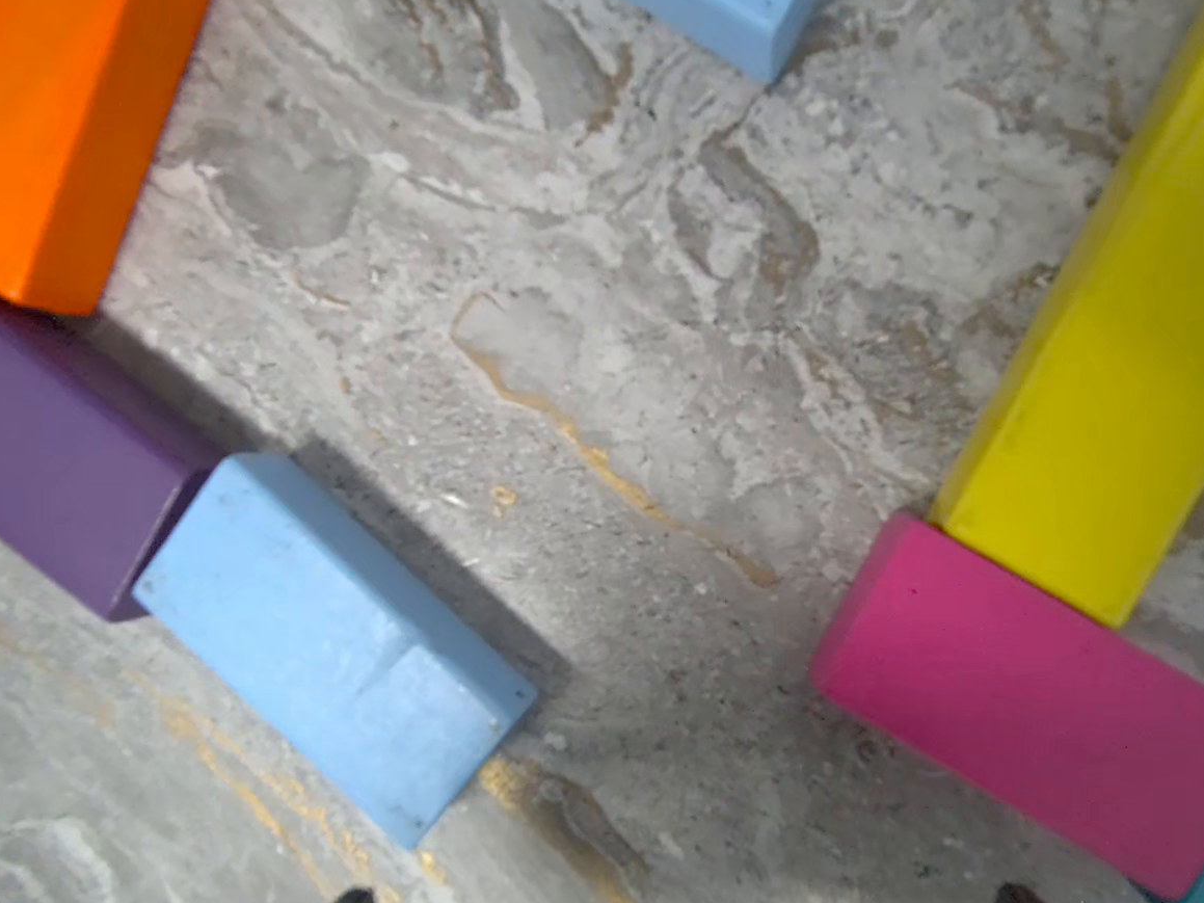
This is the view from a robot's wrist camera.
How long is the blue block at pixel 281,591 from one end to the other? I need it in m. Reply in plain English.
around 0.060 meters
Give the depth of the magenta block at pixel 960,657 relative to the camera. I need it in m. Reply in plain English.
The depth is 0.102 meters.
